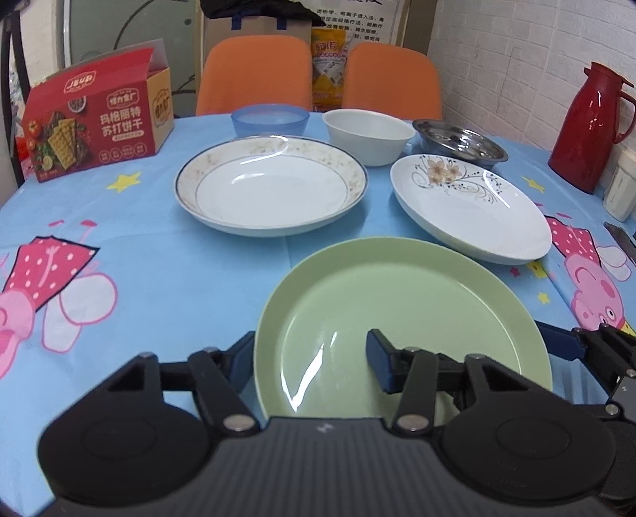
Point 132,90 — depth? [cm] Around 26.3 centimeters
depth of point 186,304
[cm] Around 17.8 centimeters
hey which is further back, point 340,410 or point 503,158 Point 503,158
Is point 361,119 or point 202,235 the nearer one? Point 202,235
